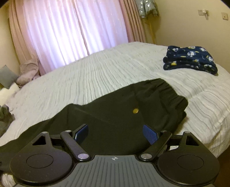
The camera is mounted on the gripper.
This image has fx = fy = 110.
Who's farther from the camera here, the folded navy patterned garment near (189, 59) or the striped bedspread near (100, 72)? Answer in a sentence.
Out of the folded navy patterned garment near (189, 59) and the striped bedspread near (100, 72), the one further from the camera is the striped bedspread.
What's the depth of the gold button near (135, 110) in this frame? Answer in a sentence.
Looking through the camera, the gold button near (135, 110) is about 0.270m away.
In three-dimensional space, how far apart are the gold button near (135, 110) and the striped bedspread near (100, 72)? Answer in a sentence.
Between the gold button near (135, 110) and the striped bedspread near (100, 72), the distance is 0.513m.
